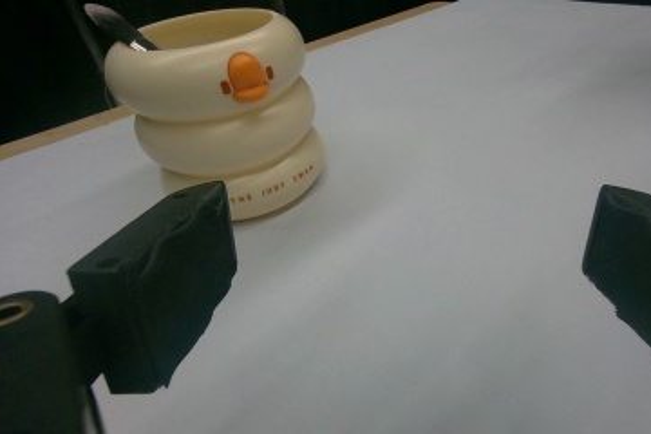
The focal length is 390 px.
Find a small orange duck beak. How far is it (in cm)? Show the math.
Position in the image: (246, 73)
Edges: (240, 102), (254, 59)
Span in the image = sqrt((254 - 240)^2 + (102 - 59)^2) = 45 px
True span ≈ 2.1 cm
Distance from the camera = focal length * true span / span in the image = 390 * 2.1 / 45 = 18.2 cm
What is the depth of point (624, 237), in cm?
7.8
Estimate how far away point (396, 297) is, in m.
0.184
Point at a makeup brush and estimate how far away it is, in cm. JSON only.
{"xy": [127, 38], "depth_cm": 19.6}
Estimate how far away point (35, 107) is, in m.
1.319
